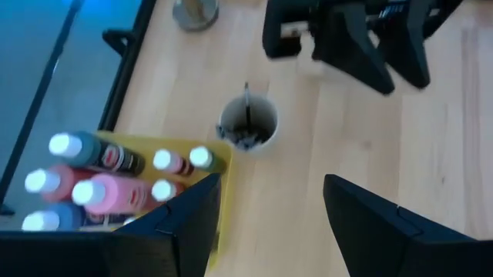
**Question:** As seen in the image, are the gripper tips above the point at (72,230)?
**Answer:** Yes.

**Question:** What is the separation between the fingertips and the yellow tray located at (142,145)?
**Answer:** 402 millimetres.

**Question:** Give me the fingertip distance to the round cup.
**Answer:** 266 millimetres.

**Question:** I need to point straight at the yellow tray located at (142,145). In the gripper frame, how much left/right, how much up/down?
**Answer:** Left 206 millimetres; down 107 millimetres.

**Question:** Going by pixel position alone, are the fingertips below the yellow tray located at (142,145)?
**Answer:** Yes.

